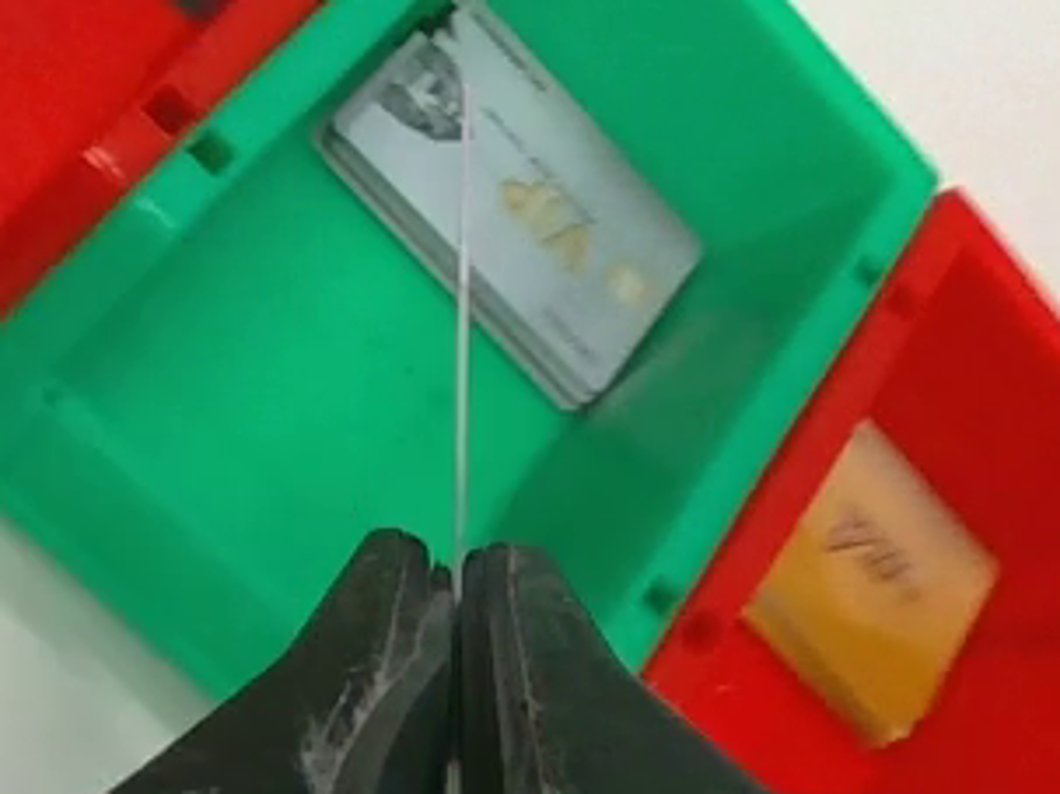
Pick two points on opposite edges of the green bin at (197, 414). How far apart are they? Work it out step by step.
True size: about 12.0 cm
Opposite edges: (237, 87), (707, 557)
Size in the image = sqrt((707 - 237)^2 + (557 - 87)^2) = 665 px
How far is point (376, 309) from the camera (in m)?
0.344
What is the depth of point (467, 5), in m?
0.356
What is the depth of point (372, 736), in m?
0.089
